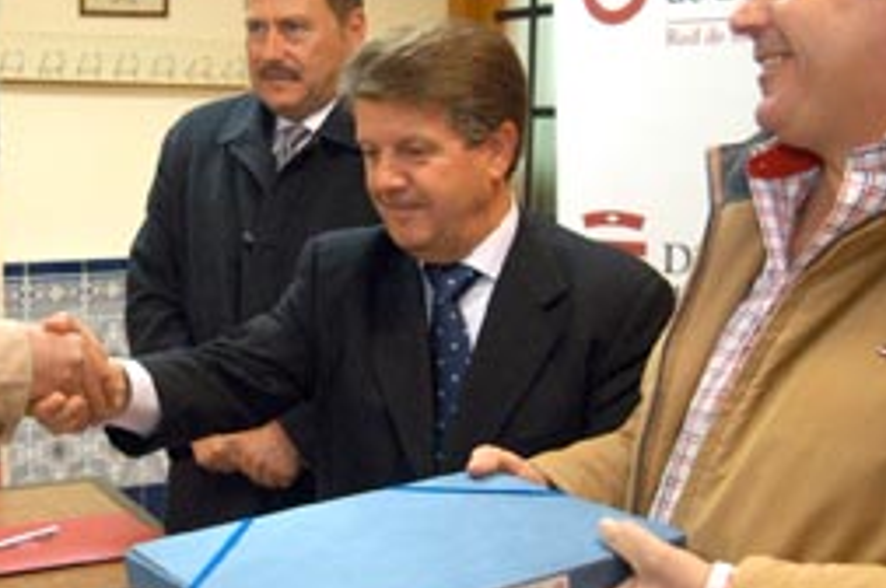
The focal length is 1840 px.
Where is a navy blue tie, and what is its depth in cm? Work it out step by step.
Location: (446, 344)
Edges: (443, 460), (457, 264)
Span in pixels = √((457 − 443)² + (460 − 264)²) = 196 px
True span ≈ 21.0 cm
Depth = focal length × true span / span in pixels = 1840 × 21.0 / 196 = 197.1 cm
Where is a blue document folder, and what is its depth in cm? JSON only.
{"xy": [379, 572], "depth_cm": 146.2}
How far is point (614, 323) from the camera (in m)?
1.910
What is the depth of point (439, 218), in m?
1.957
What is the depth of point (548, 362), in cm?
190.2
